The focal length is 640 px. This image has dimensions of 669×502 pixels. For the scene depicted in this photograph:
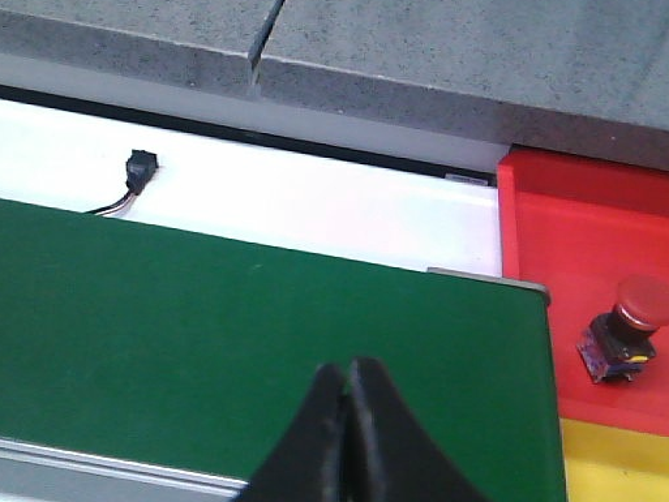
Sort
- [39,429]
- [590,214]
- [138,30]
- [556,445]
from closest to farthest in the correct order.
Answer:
[39,429], [556,445], [138,30], [590,214]

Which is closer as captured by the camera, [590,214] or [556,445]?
[556,445]

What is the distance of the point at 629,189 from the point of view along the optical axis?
54.7 centimetres

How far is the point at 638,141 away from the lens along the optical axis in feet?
1.640

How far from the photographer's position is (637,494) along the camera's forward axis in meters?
0.390

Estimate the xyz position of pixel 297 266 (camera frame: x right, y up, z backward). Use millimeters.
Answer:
(-22, -10, -393)

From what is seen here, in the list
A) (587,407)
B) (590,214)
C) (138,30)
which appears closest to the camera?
(587,407)

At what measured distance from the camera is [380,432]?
88 millimetres

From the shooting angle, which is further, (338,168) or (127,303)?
(338,168)

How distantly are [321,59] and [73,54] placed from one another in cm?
20.2

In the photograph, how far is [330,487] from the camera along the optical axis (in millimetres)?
76

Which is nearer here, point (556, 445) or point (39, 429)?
point (39, 429)

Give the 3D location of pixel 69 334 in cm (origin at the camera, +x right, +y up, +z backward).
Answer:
(-14.1, -4.4, -34.7)

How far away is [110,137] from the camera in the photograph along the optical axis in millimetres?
562

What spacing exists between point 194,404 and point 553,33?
0.455 m

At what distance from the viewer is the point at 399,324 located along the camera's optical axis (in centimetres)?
37.3

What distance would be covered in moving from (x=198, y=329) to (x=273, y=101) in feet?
0.787

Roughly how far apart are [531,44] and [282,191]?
251mm

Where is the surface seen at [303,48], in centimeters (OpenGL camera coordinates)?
(-2.5, 16.2, -51.2)

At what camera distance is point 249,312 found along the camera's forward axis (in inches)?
14.48

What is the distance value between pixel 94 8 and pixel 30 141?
124 mm

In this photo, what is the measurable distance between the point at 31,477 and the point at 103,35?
332 mm

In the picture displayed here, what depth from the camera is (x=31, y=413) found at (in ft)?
1.037
